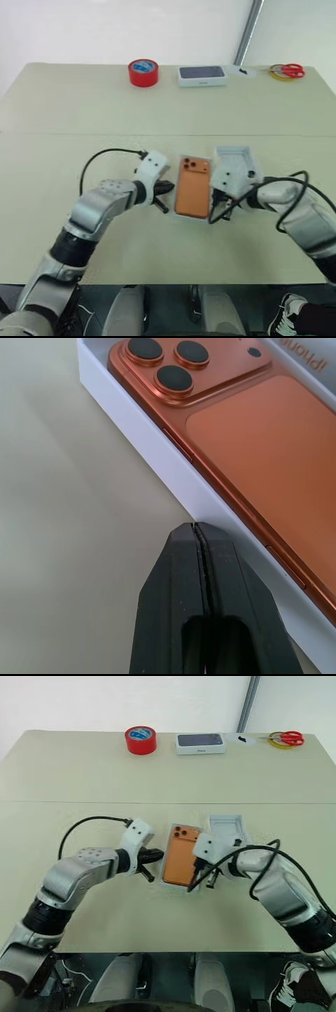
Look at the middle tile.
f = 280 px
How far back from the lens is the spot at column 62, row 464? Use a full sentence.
From the lens, the spot at column 62, row 464 is about 4.3 in away.
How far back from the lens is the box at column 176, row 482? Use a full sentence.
From the lens, the box at column 176, row 482 is about 4.0 in away.
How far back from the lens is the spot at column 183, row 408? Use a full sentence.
From the lens, the spot at column 183, row 408 is about 3.9 in away.
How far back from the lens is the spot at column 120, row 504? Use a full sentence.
From the lens, the spot at column 120, row 504 is about 4.1 in away.
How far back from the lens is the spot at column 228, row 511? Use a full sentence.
From the lens, the spot at column 228, row 511 is about 3.5 in away.
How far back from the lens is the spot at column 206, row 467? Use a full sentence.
From the lens, the spot at column 206, row 467 is about 3.6 in away.
